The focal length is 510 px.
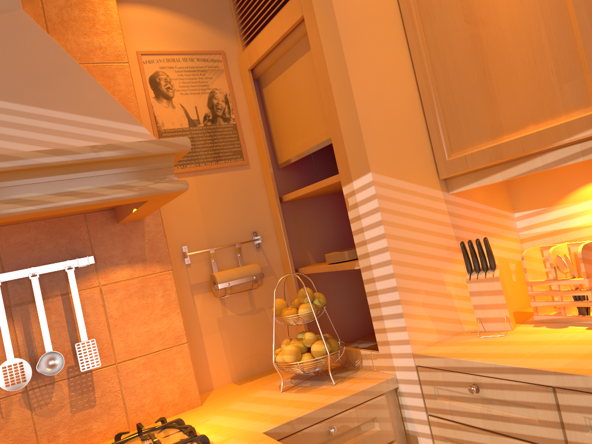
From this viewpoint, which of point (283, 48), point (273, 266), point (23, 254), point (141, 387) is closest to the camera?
point (23, 254)

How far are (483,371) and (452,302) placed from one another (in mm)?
359

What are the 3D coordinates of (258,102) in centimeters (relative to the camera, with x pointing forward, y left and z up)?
(221, 16, 51)

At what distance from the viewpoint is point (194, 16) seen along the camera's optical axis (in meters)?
2.12

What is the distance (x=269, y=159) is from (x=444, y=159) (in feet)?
2.48

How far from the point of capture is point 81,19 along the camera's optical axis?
175 centimetres

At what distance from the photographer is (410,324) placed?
155 centimetres

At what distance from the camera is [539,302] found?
61.5 inches

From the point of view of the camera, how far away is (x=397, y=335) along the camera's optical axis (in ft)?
5.20

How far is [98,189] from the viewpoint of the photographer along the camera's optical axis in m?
1.20

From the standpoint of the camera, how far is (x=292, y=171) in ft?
7.35

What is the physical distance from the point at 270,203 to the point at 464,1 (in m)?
1.06

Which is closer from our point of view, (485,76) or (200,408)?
(485,76)

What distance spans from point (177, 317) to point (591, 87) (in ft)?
4.59

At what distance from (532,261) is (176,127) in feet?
4.48

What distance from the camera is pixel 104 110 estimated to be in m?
1.31

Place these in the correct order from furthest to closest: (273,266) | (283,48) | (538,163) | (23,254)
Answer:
(273,266) → (283,48) → (23,254) → (538,163)

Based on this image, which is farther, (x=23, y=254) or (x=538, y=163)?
(x=23, y=254)

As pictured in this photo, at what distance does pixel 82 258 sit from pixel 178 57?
92 cm

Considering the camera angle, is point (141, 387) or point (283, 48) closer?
point (141, 387)

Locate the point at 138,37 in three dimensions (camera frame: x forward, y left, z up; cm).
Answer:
(199, 61, 71)

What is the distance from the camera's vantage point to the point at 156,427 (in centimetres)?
149

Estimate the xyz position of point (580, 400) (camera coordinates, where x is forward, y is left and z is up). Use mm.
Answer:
(1094, -607, -381)
